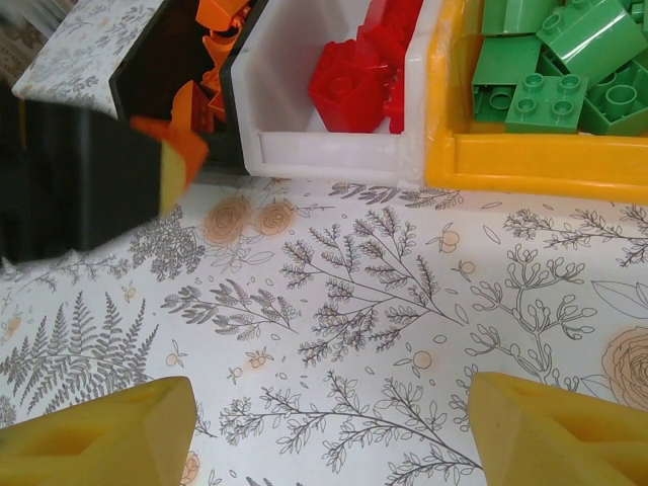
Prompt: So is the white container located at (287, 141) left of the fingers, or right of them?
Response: left

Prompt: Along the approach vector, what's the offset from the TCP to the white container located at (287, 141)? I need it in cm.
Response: 18 centimetres

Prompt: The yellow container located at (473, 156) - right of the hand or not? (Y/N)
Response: Y

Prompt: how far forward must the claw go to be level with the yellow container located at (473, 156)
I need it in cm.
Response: 12 centimetres

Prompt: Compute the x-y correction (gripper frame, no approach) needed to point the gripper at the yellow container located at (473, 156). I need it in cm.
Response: 7 centimetres right / 3 centimetres up

